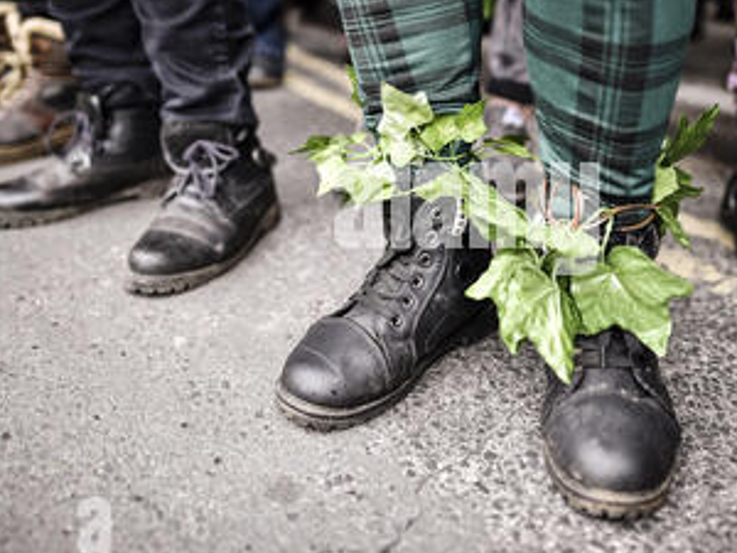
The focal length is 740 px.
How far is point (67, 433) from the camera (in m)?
0.574
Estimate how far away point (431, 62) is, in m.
0.585
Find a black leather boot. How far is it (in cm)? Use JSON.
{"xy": [612, 421], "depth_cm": 52.0}
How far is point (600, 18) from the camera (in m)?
0.478
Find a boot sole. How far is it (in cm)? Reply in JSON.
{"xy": [386, 401], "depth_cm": 59.4}
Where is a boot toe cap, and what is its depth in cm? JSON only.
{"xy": [612, 443], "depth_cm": 51.0}
